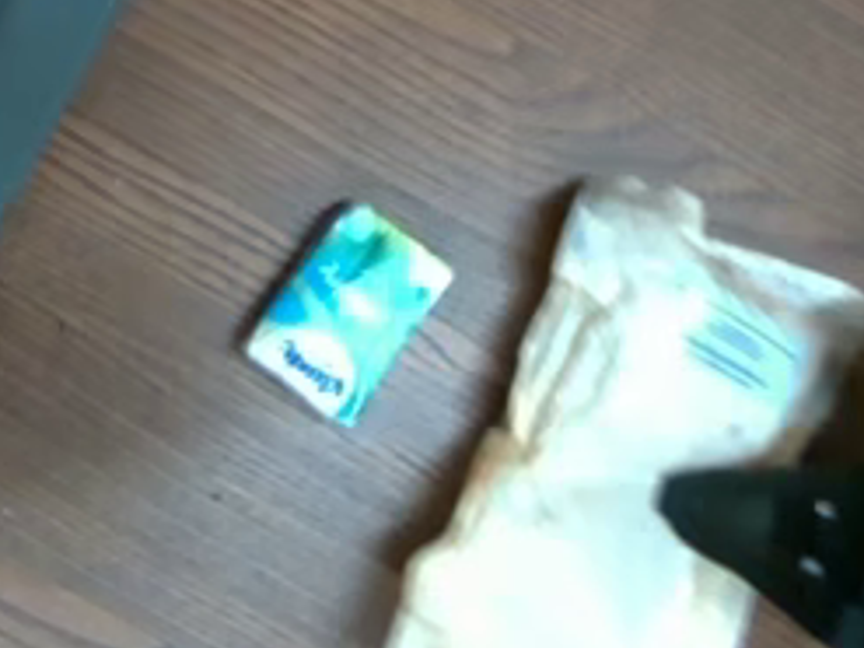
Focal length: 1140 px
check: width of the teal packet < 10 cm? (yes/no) Yes.
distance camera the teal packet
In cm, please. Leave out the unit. 43.7
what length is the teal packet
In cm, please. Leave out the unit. 7.2
